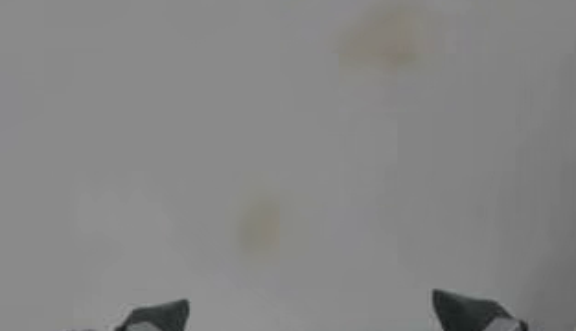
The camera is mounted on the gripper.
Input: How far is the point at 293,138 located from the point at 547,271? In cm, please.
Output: 31.6
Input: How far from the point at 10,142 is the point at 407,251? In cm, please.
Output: 42.8
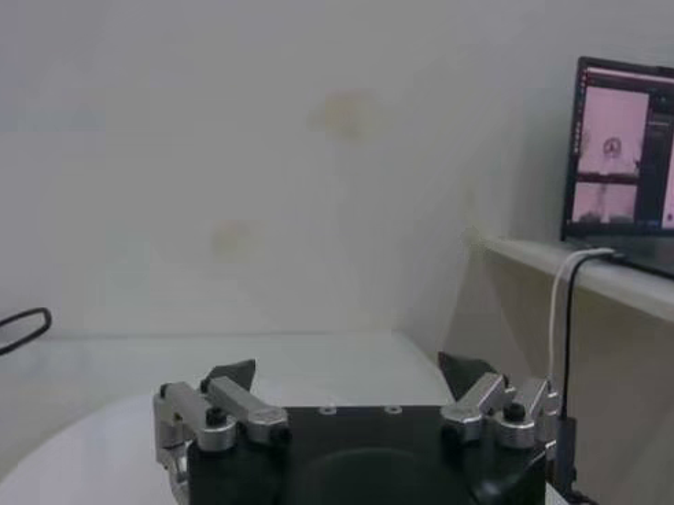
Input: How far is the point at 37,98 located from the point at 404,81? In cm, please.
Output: 46.9
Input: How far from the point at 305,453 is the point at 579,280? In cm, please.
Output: 48.7
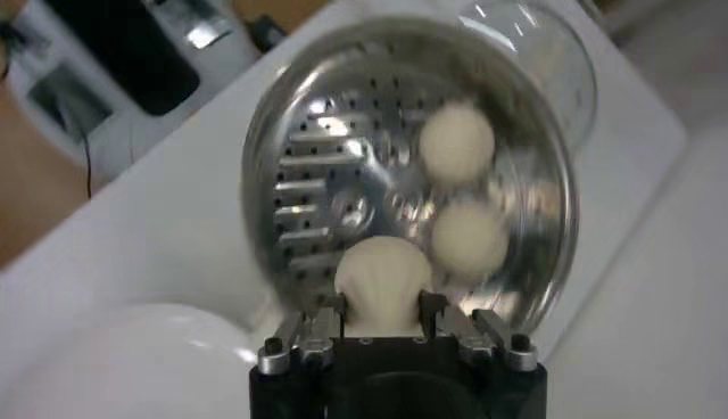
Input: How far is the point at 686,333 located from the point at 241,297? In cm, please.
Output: 56.3
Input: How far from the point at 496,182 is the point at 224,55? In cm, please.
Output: 88.8
